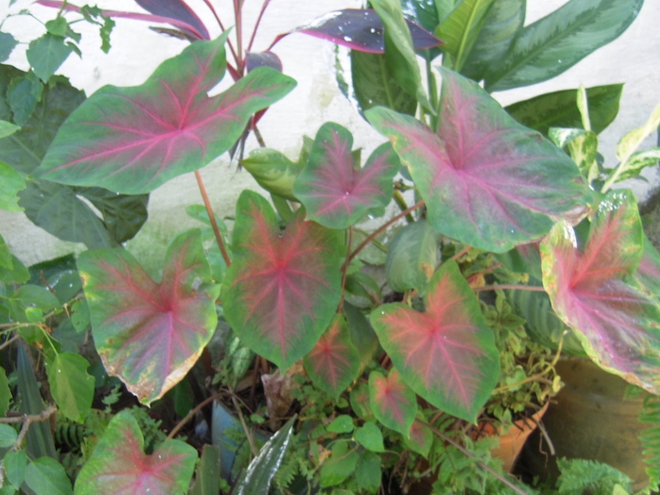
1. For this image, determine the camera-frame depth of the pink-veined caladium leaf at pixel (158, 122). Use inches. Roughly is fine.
The depth is 34 in.
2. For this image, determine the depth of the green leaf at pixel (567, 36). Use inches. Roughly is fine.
The depth is 43 in.
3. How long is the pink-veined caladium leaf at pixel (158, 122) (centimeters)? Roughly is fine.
I'd put the pink-veined caladium leaf at pixel (158, 122) at 28 cm.
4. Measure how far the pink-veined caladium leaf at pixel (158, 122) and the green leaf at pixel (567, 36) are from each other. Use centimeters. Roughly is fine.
About 60 cm.
